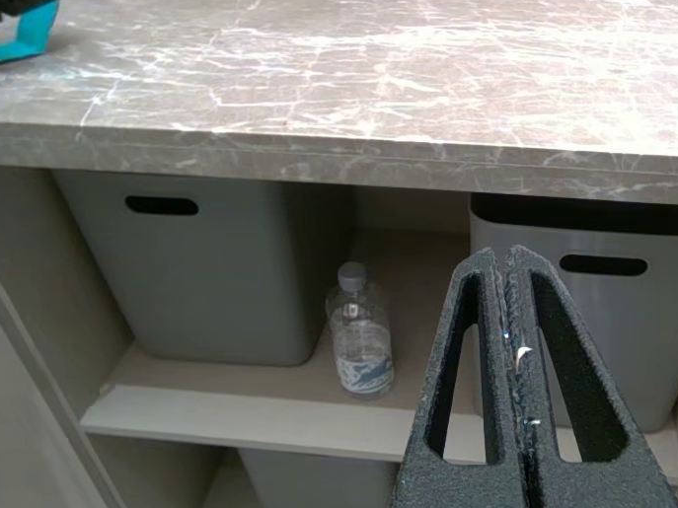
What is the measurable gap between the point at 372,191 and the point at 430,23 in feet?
1.408

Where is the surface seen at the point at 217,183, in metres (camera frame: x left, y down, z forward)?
(0.120, -0.070, 0.665)

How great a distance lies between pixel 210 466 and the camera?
116.9 cm

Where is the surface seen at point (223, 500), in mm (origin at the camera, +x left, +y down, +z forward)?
(207, 444, 1149)

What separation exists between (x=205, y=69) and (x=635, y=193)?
0.361m

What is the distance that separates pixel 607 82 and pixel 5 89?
1.554 feet

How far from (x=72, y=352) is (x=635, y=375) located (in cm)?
64.7

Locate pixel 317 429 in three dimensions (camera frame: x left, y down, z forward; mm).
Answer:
(27, 214, 767)

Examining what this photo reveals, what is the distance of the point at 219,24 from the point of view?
0.655 m

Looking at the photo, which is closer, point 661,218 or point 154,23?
point 661,218

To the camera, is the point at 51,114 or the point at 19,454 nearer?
the point at 51,114

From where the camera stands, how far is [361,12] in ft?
2.191

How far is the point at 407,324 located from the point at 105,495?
0.467 metres

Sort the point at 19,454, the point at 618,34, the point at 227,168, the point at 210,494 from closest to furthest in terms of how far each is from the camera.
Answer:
the point at 227,168 → the point at 618,34 → the point at 19,454 → the point at 210,494

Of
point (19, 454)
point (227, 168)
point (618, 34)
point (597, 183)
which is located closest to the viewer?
point (597, 183)

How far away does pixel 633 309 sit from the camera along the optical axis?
570mm

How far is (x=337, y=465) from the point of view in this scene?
3.033 ft

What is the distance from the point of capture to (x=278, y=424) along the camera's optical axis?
780mm

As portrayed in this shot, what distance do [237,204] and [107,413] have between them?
1.109 feet

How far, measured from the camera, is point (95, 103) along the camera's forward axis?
0.507 meters

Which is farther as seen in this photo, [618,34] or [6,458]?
[6,458]

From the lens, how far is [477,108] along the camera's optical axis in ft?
1.488

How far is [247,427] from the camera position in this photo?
30.82 inches
